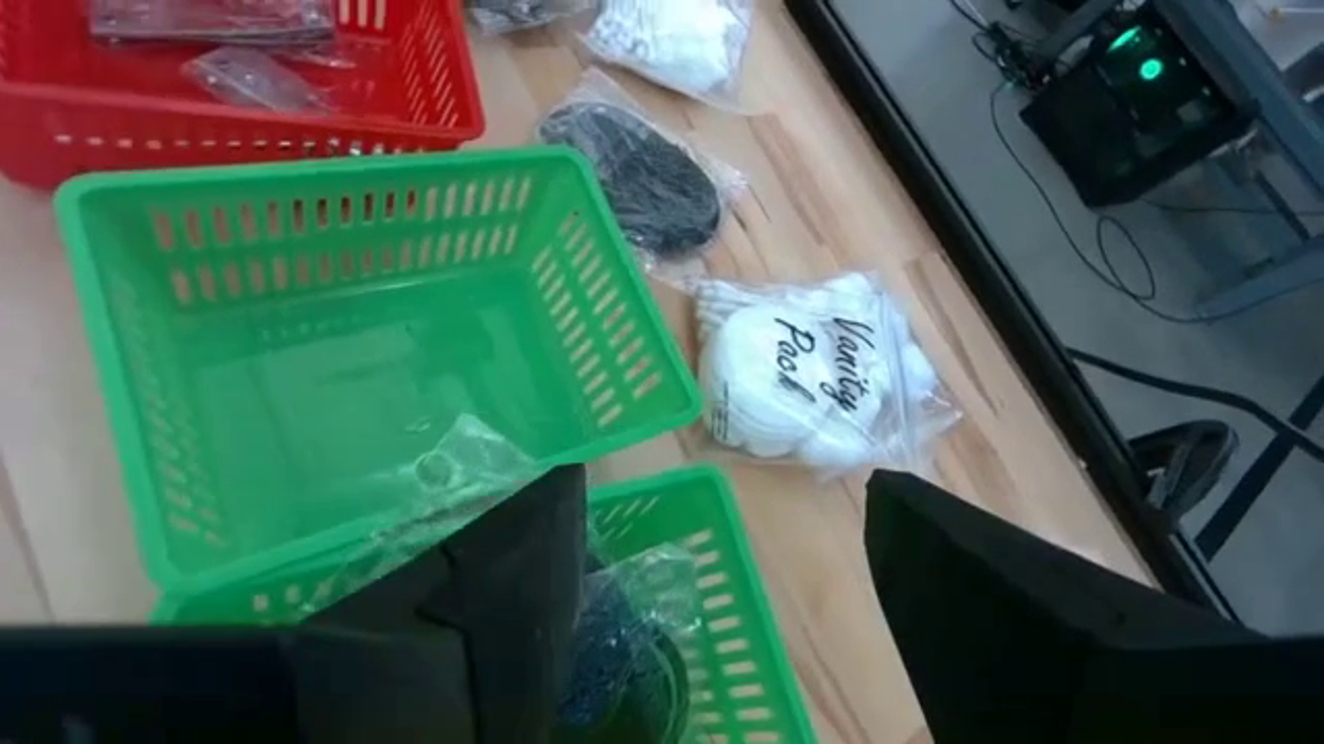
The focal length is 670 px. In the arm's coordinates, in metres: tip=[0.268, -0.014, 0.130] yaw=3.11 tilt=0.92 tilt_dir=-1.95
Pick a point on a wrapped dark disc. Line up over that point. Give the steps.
Wrapped dark disc: at (623, 645)
Spot straight below the gripper: (514, 613)
Offset right in the picture ≈ 0.019 m
Offset up in the picture ≈ -0.014 m
Picture right, in the arm's axes = (cos(yaw), sin(yaw)) = (cos(3.11), sin(3.11)) = (-1.000, 0.032)
Picture up, in the arm's axes = (-sin(yaw), cos(yaw)) = (-0.032, -1.000)
Move = offset right · picture right + offset up · picture up = 0.019 · (-1.000, 0.032) + (-0.014) · (-0.032, -1.000) = (-0.019, 0.015) m
New position = tip + move = (0.268, -0.014) + (-0.019, 0.015) = (0.249, 0.001) m
Length of the move = √((-0.019)² + 0.015²) = 0.024 m
Lined up before the move (within 0.02 m)? 0.024 ≥ 0.02, so no
